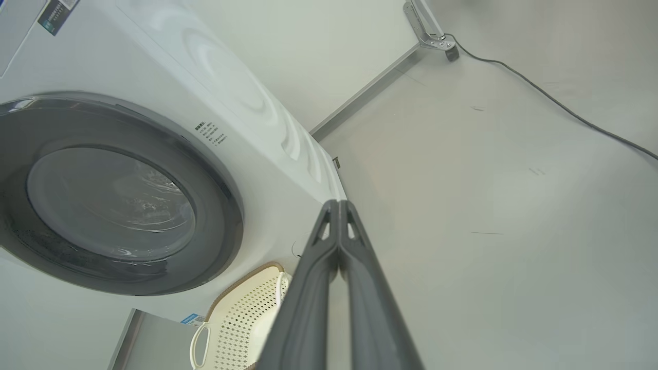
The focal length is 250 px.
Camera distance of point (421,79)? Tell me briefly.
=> Looks like 94.7 centimeters.
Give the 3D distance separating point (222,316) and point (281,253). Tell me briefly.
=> About 25.0 centimeters, straight-line.
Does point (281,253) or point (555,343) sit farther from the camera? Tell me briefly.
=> Farther: point (281,253)
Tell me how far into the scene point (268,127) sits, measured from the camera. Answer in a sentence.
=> It's roughly 58.3 centimeters from the lens.
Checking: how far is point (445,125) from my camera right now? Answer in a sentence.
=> It's about 72.6 centimeters away.
